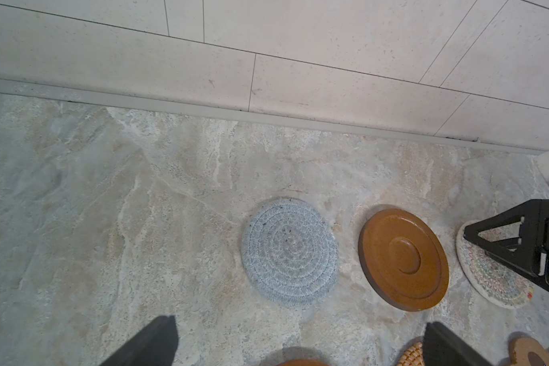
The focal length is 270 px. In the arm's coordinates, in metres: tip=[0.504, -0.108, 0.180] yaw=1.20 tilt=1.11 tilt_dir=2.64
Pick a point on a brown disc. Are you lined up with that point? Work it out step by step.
Brown disc: pixel (403, 259)
Spot straight below the gripper: (246, 364)
Error right in the image ≈ 0.168 m
Error up in the image ≈ 0.095 m
Image right, in the arm's axes = (cos(yaw), sin(yaw)) = (cos(1.20), sin(1.20)) = (0.362, 0.932)
Image up, in the arm's axes = (-sin(yaw), cos(yaw)) = (-0.932, 0.362)
Move = error right · image right + error up · image up = 0.168 · (0.362, 0.932) + 0.095 · (-0.932, 0.362) = (-0.028, 0.191) m
New position = tip + move = (0.504, -0.108) + (-0.028, 0.191) = (0.476, 0.083) m
Distance to move = √((-0.028)² + 0.191²) = 0.193 m
Lined up (within 0.02 m)? 0.193 ≥ 0.02, so no
